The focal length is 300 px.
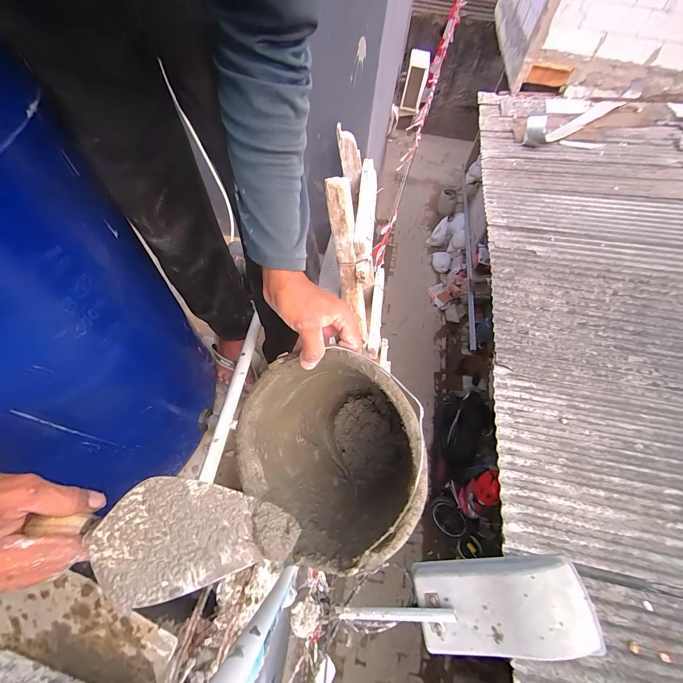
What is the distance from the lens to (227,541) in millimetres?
263

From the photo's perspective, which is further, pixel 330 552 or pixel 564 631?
pixel 564 631

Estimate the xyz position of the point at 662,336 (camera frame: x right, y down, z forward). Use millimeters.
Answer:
(1890, -32, 1761)

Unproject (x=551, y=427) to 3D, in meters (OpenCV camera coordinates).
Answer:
(1.106, 0.452, 1.572)

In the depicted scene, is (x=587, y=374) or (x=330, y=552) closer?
(x=330, y=552)

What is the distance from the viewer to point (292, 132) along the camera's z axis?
1.004ft

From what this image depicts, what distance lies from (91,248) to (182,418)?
393mm

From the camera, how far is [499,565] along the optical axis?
579 mm

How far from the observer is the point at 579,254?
2142 millimetres

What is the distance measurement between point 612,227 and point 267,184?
2.487m

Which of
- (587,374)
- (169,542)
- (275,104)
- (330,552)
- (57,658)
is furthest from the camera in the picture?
(587,374)

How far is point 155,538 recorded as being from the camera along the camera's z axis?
24.9cm

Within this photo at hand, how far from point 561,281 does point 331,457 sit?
2281mm

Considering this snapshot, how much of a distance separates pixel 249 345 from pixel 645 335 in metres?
2.317

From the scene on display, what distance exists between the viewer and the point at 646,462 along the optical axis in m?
1.423

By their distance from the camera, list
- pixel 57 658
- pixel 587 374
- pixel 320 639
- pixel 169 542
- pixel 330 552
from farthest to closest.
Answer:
pixel 587 374 → pixel 320 639 → pixel 57 658 → pixel 330 552 → pixel 169 542

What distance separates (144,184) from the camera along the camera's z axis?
46.9cm

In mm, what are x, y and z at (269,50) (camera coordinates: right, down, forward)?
(-64, -259, 266)

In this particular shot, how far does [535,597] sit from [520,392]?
1.359 meters

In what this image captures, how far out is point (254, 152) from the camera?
0.305 m

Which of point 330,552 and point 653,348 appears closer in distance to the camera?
point 330,552

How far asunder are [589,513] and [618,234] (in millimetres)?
1558

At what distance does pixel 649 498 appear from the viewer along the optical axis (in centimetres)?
132.9
